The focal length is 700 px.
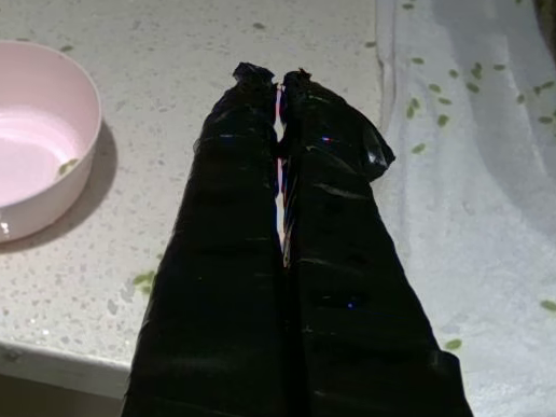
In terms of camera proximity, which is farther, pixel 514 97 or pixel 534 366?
pixel 514 97

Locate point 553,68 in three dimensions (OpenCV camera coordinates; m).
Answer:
(0.180, -0.094, 0.483)

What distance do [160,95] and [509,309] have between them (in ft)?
0.76

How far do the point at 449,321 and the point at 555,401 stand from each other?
0.186ft

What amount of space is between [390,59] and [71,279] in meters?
0.25

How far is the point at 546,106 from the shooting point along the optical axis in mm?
461

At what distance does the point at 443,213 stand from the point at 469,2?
7.73 inches

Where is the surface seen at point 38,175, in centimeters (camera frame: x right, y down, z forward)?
(-13.6, -1.9, 38.8)

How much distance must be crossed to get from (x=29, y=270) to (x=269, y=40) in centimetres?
22.5

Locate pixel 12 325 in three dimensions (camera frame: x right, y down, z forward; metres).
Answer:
(-0.131, 0.058, 0.343)

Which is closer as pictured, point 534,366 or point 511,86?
point 534,366

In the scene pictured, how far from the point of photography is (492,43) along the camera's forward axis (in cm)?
49.2

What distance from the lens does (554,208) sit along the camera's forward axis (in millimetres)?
411

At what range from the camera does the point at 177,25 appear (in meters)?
0.48

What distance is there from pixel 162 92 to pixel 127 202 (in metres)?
0.09

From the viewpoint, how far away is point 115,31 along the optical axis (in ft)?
1.53

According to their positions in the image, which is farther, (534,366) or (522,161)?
(522,161)

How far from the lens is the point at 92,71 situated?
0.44 meters

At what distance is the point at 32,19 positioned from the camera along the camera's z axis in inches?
18.20

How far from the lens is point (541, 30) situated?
505mm

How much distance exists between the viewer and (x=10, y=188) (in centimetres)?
38.1
